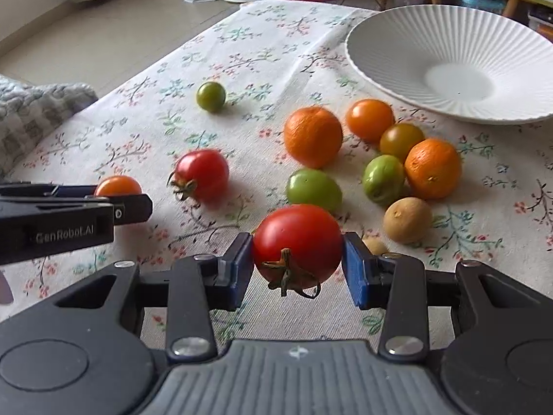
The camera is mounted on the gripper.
If the image is turned a quarter turn counterclockwise, does the green tomato at 210,96 end up higher or lower than the red tomato at 297,245?
Lower.

If the green tomato at 210,96 gets picked up only if it is not farther from the camera than the red tomato at 297,245, does the green tomato at 210,96 get picked up?
No.

After exchanging the two side halves of this picture, would the right half contain the white bowl at 518,98?
No.

